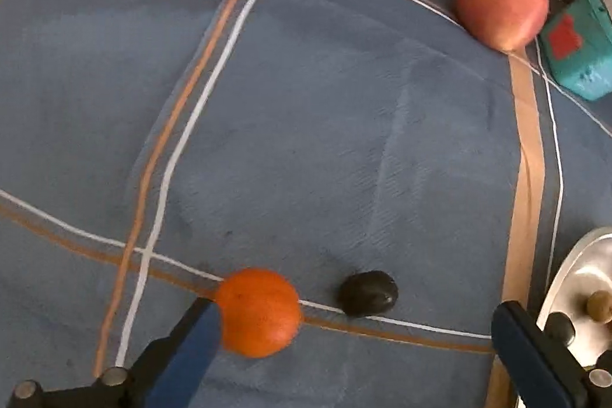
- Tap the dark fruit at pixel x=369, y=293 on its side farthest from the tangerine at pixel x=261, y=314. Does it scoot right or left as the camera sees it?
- Left.
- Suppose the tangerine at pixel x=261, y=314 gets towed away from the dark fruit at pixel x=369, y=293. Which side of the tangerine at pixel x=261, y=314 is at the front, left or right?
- Left.
